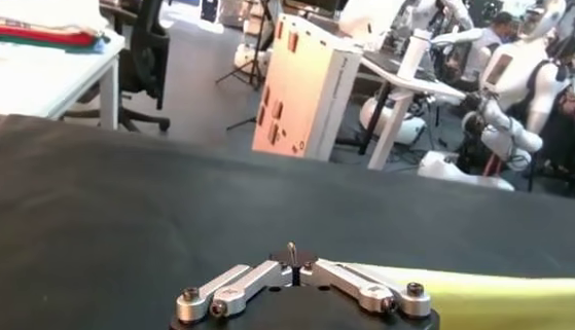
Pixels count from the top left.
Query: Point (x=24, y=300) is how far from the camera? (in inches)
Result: It's about 10.0 in away.
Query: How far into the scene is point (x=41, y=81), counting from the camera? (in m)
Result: It's roughly 0.582 m from the lens.
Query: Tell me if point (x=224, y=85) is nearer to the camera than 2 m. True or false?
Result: false
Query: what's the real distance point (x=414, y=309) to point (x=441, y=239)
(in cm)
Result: It comes to 36.1 cm.
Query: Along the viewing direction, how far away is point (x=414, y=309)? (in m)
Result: Estimated at 0.157 m.
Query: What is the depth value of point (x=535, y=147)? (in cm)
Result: Close to 176.0 cm.
